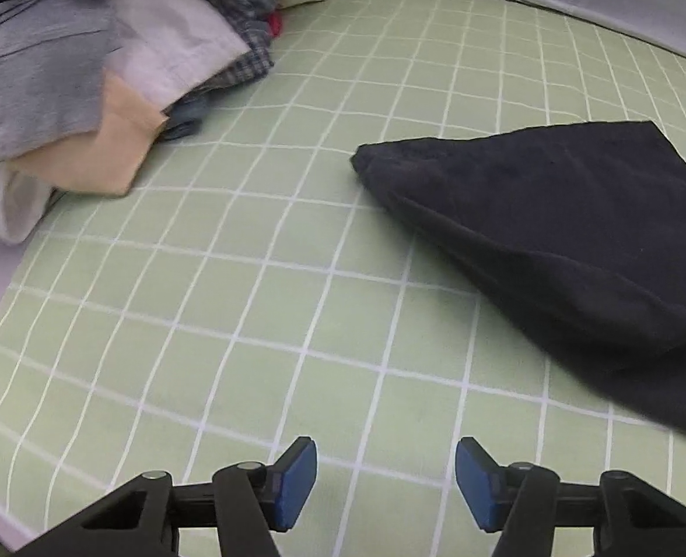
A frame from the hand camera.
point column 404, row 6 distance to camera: 40.6 centimeters
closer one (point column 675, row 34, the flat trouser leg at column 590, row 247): The flat trouser leg at column 590, row 247
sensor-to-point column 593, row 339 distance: 16.3 centimeters
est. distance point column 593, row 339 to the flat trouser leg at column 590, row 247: 6.5 centimeters
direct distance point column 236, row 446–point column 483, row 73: 32.5 centimeters
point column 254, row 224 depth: 24.0 centimeters
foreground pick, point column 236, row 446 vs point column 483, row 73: Point column 236, row 446
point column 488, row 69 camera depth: 32.0 centimeters
